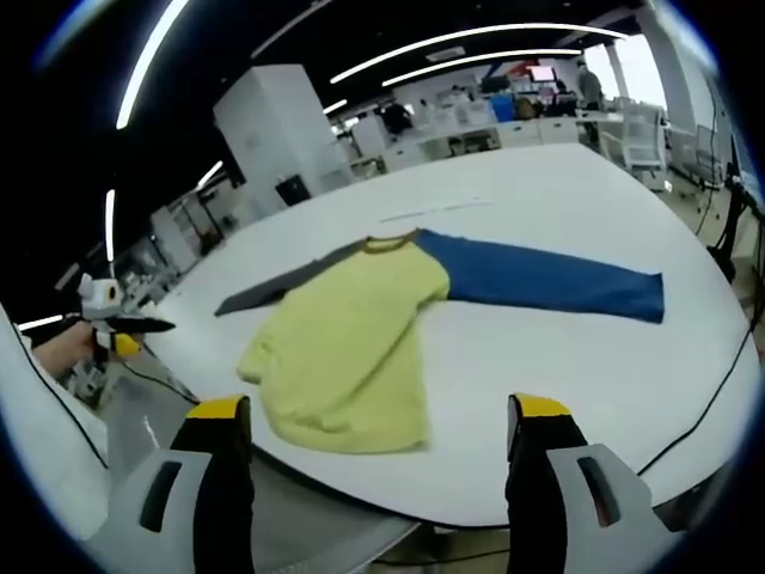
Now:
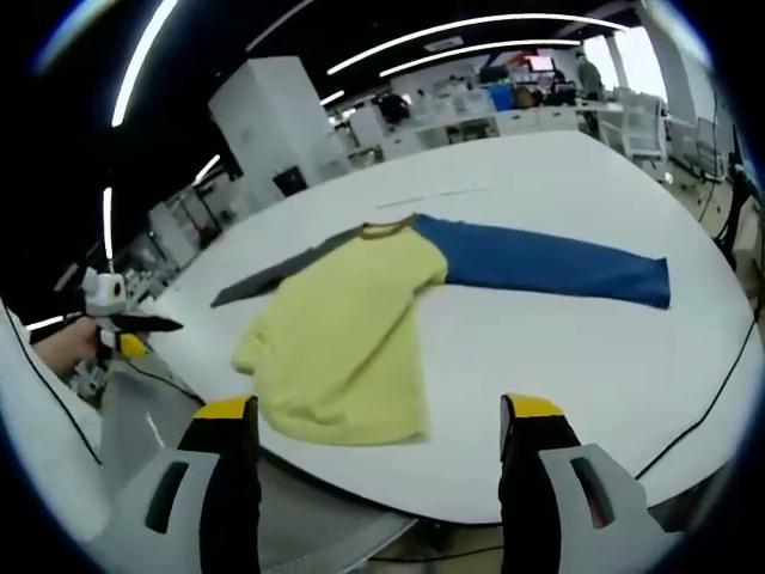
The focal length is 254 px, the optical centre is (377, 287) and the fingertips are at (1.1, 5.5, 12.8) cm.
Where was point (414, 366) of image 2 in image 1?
[416, 380]
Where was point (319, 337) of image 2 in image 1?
[325, 349]
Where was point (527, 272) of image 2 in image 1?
[526, 288]
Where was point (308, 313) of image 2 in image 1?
[314, 326]
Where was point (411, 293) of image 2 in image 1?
[414, 308]
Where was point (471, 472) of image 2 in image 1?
[472, 479]
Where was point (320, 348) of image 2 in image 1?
[326, 360]
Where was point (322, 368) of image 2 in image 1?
[328, 380]
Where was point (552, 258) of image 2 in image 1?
[550, 275]
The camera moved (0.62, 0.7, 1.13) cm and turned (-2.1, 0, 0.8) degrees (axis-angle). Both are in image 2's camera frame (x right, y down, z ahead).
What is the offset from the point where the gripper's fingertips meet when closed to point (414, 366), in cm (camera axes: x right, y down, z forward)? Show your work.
In image 1: (416, 380)
Lens distortion: small
Corrected for the turn = (416, 380) rotated by (2.1, 0, -0.8) degrees = (417, 369)
Shift in x = 417 - 414 = 3 px, too small to triangulate
Estimated depth ≈ 23.7 cm
Right of the camera ≈ 3.5 cm
Down from the camera ≈ 7.7 cm
Offset = (right, down, depth) - fingertips = (3.5, 7.7, 23.7) - (1.1, 5.5, 12.8) = (2.4, 2.2, 10.9) cm
Between the fingers? no
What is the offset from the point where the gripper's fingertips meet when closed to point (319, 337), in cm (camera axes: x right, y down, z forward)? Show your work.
In image 1: (325, 349)
Lens distortion: small
Corrected for the turn = (325, 349) rotated by (2.1, 0, -0.8) degrees = (326, 340)
Shift in x = 326 - 319 = 7 px, too small to triangulate
Estimated depth ≈ 31.6 cm
Right of the camera ≈ -7.4 cm
Down from the camera ≈ 6.5 cm
Offset = (right, down, depth) - fingertips = (-7.4, 6.5, 31.6) - (1.1, 5.5, 12.8) = (-8.5, 1.0, 18.8) cm
Between the fingers? no
